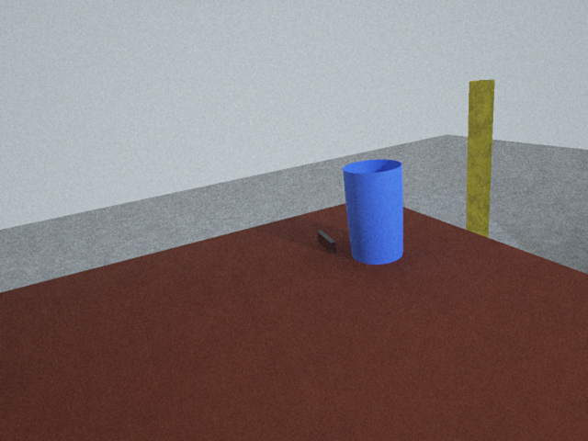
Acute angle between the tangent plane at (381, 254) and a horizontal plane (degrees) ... 87°
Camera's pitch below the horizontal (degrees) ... 19°
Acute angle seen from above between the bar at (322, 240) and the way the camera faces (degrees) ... 16°
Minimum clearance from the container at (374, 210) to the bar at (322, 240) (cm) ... 2.8cm
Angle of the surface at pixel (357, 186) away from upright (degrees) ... 0°
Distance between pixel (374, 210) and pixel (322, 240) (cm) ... 16.0cm
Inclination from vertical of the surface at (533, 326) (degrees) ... 90°
